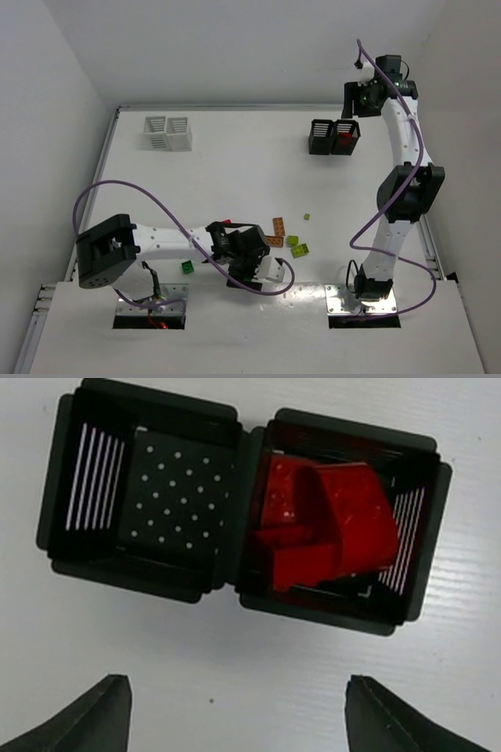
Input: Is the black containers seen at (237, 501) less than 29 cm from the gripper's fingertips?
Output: Yes.
